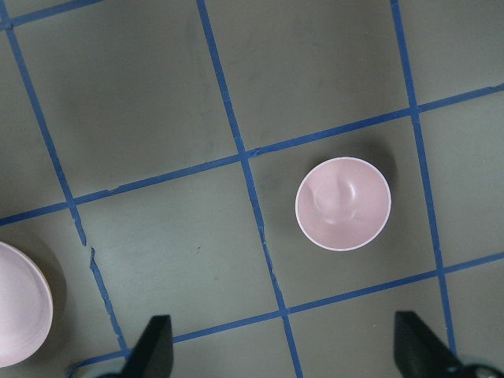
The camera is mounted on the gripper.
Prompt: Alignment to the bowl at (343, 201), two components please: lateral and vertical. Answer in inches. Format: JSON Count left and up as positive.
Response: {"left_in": -4.3, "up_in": 0.2}

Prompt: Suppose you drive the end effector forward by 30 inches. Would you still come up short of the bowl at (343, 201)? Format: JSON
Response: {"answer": false}

